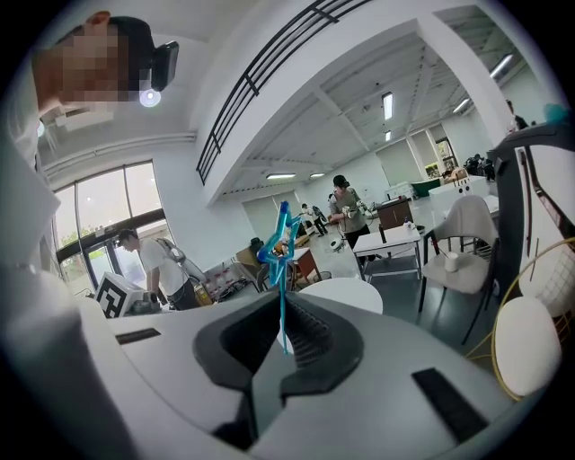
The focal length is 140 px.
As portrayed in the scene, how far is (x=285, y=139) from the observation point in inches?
102.81

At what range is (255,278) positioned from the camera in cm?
187.9

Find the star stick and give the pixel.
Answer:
[279, 245]

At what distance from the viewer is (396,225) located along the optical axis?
2787 millimetres

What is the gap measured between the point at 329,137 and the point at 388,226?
9.154 feet

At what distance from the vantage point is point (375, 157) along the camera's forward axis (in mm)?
4472

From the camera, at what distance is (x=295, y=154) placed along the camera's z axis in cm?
352.7

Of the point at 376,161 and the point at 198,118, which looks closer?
the point at 198,118

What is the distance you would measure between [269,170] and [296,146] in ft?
3.97

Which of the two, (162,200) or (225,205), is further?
(225,205)

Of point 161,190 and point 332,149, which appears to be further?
point 332,149

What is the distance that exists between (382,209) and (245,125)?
11.145 ft

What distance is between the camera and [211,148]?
2927 millimetres

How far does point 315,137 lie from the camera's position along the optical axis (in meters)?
2.96

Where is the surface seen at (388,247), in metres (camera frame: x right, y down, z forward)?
(1.051, 0.215, 1.184)

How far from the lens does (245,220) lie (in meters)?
4.68

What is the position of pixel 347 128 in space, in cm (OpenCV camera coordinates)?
(157.4, -253.0, 284.6)

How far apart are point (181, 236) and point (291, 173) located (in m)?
3.83
